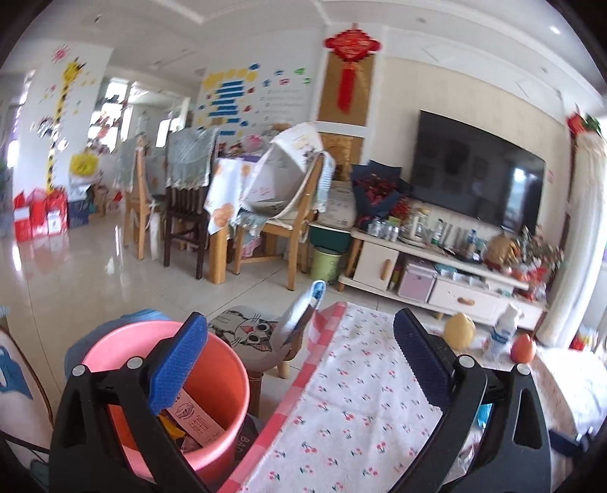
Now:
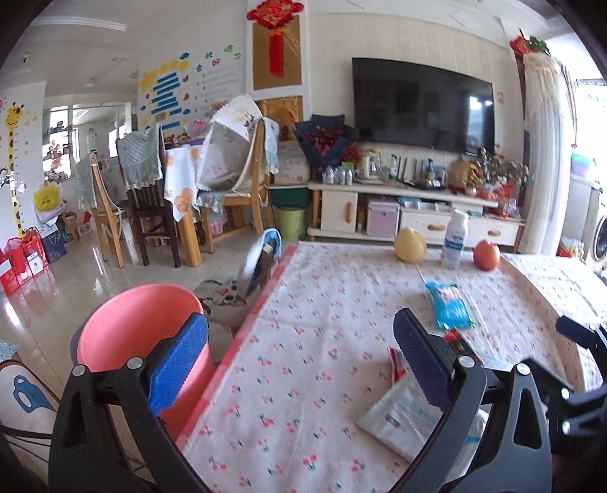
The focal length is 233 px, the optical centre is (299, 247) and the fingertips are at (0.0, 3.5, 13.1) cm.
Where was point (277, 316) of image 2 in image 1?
[325, 395]
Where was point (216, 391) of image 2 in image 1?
[251, 475]
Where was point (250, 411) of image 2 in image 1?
out of view
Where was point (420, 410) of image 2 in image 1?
out of view
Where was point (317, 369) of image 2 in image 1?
[365, 462]
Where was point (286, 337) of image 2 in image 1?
[334, 423]
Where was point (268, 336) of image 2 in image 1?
[314, 418]
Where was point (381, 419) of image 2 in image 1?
out of view
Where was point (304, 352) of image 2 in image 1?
[352, 442]
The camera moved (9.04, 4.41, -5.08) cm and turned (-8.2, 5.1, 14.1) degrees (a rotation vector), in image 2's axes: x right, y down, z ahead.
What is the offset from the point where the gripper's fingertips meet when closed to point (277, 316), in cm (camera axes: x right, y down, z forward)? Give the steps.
Match in image 1: (325, 395)
Lens distortion: too large to triangulate
Depth: about 35.9 cm
Right of the camera: about -3.6 cm
Down from the camera: about 11.0 cm
From the fingertips = (right, down, depth) - fingertips = (-3.6, 11.0, 35.9) - (0.0, 3.5, 13.1) = (-3.6, 7.5, 22.8) cm
Is that point where the fingertips would close? no
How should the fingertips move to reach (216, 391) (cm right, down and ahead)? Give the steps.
Match in image 1: (251, 475)
Lens distortion: too large to triangulate
Depth: about 22.8 cm
Right of the camera: about -10.0 cm
Down from the camera: about 17.2 cm
From the fingertips = (right, down, depth) - fingertips = (-10.0, 17.2, 22.8) - (0.0, 3.5, 13.1) = (-10.0, 13.7, 9.7) cm
Is that point where the fingertips would close? no
